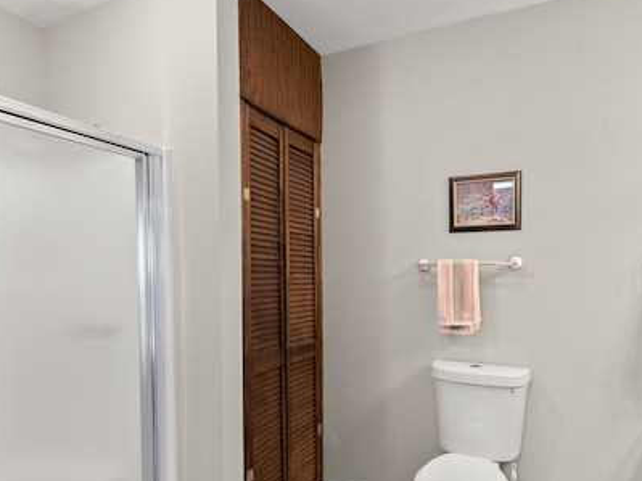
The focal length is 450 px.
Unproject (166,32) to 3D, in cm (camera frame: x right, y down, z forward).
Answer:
(-61, -83, 192)

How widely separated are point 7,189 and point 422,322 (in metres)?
1.67

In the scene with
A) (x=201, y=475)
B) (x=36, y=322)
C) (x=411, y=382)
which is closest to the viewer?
(x=36, y=322)

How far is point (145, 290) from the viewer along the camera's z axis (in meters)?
1.82

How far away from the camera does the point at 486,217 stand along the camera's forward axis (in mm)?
1995

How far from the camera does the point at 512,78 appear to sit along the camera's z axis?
1992 mm

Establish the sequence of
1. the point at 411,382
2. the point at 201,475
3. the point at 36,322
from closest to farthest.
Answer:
the point at 36,322 < the point at 201,475 < the point at 411,382

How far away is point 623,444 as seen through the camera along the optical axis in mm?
1680

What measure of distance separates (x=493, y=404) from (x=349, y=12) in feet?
6.12

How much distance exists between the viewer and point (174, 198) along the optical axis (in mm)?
1860

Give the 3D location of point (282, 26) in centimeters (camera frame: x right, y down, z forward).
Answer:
(-17, -100, 219)

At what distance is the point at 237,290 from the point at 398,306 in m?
0.82

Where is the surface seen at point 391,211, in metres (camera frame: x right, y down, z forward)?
(0.37, -0.14, 2.24)

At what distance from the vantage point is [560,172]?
1.86 m

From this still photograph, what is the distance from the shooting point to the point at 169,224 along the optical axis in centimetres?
184

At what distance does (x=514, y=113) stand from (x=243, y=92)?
1.18 meters

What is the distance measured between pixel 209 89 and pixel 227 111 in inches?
3.9

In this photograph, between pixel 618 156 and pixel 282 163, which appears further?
pixel 282 163

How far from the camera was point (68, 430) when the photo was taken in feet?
4.98

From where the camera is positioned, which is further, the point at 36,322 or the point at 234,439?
the point at 234,439

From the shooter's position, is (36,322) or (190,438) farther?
(190,438)

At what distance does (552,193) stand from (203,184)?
4.79ft

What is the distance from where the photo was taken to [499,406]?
178cm
